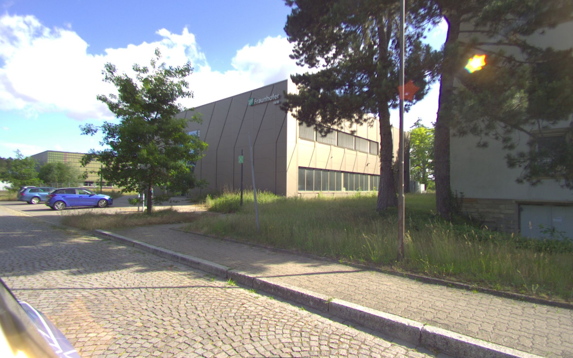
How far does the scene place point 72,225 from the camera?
39.4ft

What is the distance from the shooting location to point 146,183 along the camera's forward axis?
12885mm

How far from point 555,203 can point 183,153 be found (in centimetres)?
1712

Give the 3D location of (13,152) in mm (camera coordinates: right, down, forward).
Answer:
(-30873, -2888, 34199)

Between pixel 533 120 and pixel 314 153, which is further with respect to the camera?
pixel 314 153

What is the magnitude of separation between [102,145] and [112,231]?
15.8 feet

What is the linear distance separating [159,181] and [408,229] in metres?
10.0

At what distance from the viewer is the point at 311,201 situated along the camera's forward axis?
21750mm

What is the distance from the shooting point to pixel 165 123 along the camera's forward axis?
1298 centimetres

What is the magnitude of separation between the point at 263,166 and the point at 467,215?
1556 cm

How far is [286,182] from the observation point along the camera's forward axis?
951 inches

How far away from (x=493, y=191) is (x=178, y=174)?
15.7m

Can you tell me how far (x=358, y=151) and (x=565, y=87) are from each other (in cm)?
2675

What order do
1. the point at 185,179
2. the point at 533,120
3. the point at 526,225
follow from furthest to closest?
the point at 526,225 → the point at 185,179 → the point at 533,120

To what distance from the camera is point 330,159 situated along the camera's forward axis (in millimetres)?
28853

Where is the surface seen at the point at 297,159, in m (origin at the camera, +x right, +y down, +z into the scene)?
(1.36, -1.53, 25.28)

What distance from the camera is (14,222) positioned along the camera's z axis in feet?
44.0

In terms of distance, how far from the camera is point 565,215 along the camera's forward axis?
13510 mm

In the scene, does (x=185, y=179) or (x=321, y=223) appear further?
(x=185, y=179)

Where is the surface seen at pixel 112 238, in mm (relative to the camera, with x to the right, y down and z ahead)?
(-5016, 1752, 8834)

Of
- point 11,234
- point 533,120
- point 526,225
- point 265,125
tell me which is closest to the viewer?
point 533,120

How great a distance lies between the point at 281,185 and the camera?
80.1 ft

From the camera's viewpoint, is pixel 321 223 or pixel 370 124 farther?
pixel 370 124
